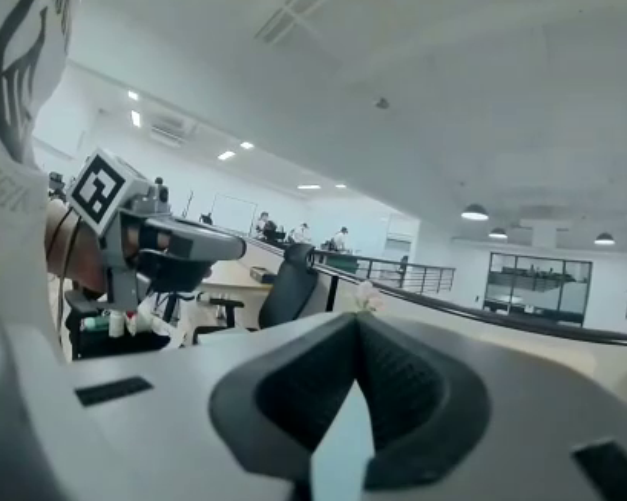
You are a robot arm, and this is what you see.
Point (506, 57) has a depth from the camera of 1.40 metres.
In the depth comparison of point (304, 143) and point (269, 109), the closer one is point (269, 109).
Point (521, 65) appears at a camera distance of 1.38 metres.
